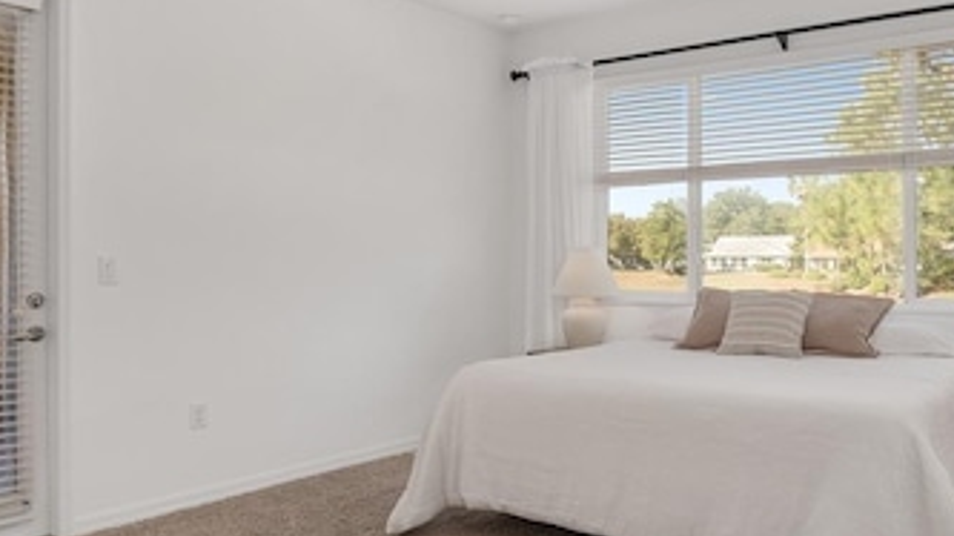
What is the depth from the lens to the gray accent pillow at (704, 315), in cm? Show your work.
Opposite edges: (719, 288), (695, 350)
Real size across the view ≈ 33.0 cm
Size in pixels = √((719 − 695)² + (350 − 288)²) = 66 px
Focal length ≈ 880 px
Depth = focal length × real size / size in pixels = 880 × 33.0 / 66 = 440.0 cm
